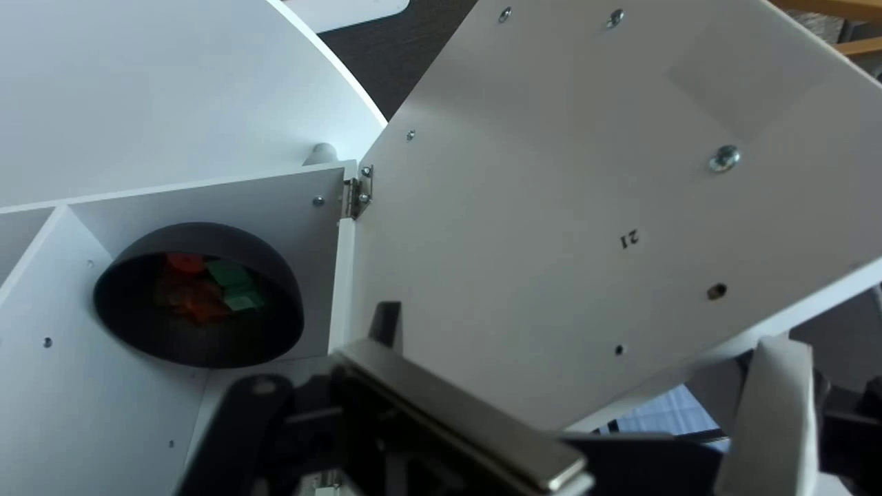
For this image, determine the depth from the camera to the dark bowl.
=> 49.8 cm
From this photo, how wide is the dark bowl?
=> 16.8 cm
